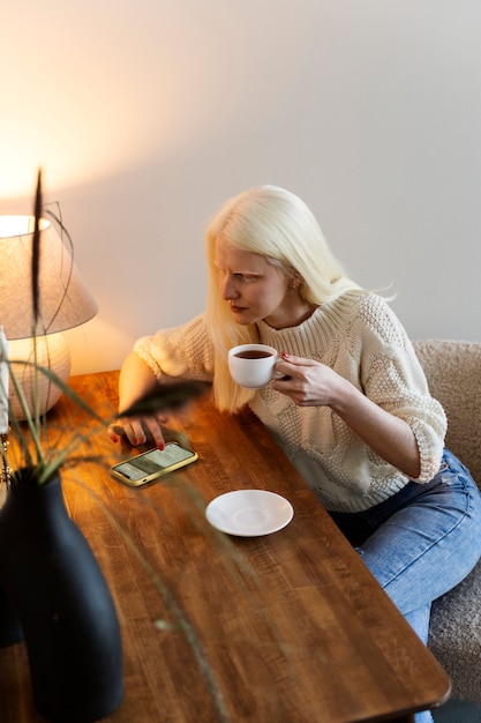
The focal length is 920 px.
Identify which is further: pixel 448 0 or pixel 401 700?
pixel 448 0

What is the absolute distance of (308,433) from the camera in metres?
1.90

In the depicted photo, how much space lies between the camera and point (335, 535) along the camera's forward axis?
1482mm

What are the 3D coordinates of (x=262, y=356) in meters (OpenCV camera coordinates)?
(0.04, -0.01, 1.73)

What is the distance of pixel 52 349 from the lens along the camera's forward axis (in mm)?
2014

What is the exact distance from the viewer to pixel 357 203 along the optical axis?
2.35m

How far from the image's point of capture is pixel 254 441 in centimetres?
185

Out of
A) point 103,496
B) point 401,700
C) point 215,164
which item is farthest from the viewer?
point 215,164

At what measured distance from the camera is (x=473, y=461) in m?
2.21

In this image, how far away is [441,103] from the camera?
2.32m

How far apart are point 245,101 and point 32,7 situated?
523mm

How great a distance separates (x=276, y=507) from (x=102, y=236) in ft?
3.03

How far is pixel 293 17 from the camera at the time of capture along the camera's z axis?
2.15 metres

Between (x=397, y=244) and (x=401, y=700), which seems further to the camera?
(x=397, y=244)

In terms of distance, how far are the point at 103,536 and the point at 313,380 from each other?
455 mm

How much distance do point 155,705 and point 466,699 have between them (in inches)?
31.6

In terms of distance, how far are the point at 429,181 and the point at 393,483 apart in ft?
2.88

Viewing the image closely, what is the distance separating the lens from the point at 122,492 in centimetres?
165

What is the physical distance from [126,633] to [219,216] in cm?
88

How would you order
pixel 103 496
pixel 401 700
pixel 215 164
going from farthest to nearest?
pixel 215 164, pixel 103 496, pixel 401 700

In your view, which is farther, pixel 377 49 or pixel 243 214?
pixel 377 49

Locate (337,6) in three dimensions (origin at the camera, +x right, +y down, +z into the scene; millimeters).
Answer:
(230, -841, 2178)

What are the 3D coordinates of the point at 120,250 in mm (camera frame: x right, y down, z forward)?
(-290, -269, 2221)
